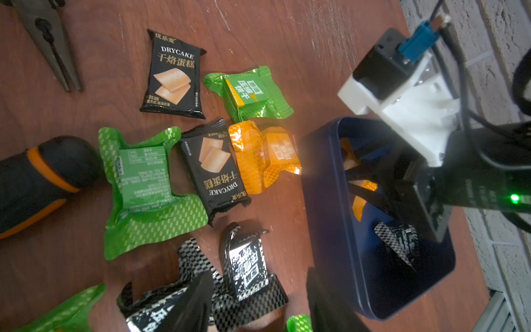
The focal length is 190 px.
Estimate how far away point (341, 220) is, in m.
0.178
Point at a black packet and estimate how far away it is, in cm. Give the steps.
Position in the image: (174, 82)
Edges: (172, 114), (179, 40)
Size in pixels = √((179 − 172)² + (114 − 40)²) = 74 px
True size ≈ 7.0 cm
Distance = focal length × true size ÷ size in pixels = 190 × 7.0 ÷ 74 = 18.0 cm
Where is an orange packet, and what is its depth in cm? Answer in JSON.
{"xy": [266, 150], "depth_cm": 19.0}
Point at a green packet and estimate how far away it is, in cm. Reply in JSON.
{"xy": [249, 92], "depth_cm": 19.4}
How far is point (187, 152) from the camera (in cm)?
16.0
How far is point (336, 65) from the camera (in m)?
0.302
